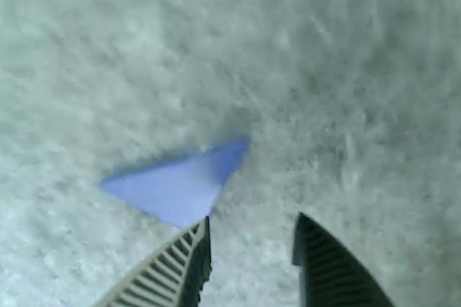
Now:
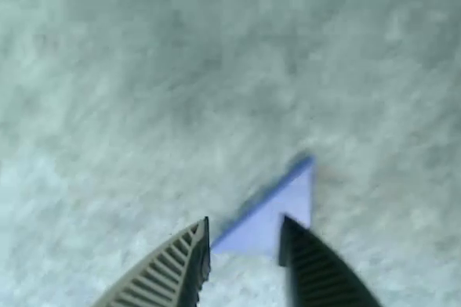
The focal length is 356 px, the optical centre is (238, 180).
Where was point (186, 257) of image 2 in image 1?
on the gripper
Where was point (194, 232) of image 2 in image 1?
on the gripper
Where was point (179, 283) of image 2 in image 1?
on the gripper
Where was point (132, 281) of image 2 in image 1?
on the gripper
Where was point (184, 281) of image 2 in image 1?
on the gripper
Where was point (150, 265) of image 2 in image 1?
on the gripper
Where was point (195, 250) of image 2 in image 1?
on the gripper
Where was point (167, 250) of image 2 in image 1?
on the gripper
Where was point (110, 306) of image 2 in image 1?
on the gripper
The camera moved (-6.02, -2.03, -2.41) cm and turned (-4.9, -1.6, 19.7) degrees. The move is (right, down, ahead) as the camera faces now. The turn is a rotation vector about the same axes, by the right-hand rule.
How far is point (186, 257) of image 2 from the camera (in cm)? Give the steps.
Match in image 1: it moves with the camera, so can't triangulate
Depth ≈ 10.4 cm
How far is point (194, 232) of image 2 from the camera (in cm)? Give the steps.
Match in image 1: it moves with the camera, so can't triangulate
Depth ≈ 11.8 cm
